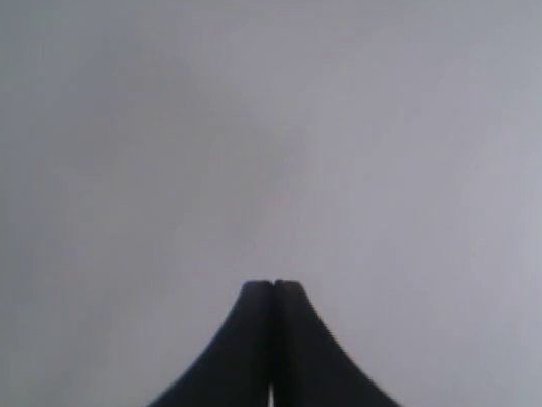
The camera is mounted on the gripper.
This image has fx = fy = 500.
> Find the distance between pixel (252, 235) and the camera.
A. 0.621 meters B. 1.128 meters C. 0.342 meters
C. 0.342 meters
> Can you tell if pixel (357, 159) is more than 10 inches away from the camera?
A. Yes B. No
A. Yes
